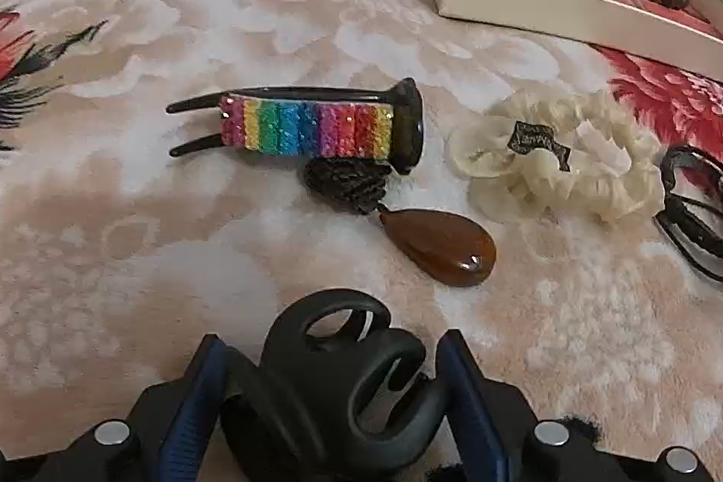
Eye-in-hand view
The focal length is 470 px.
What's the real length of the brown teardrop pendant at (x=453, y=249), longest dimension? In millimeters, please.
Best guess, 38 millimeters.
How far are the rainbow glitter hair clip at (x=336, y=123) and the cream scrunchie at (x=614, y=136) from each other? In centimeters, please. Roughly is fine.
11 centimeters or so.
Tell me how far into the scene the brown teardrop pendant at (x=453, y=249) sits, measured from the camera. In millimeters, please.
About 144 millimeters.
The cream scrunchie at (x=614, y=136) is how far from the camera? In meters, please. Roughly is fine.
The cream scrunchie at (x=614, y=136) sits about 0.16 meters away.
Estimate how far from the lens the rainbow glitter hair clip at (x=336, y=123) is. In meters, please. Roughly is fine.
It's about 0.14 meters away.
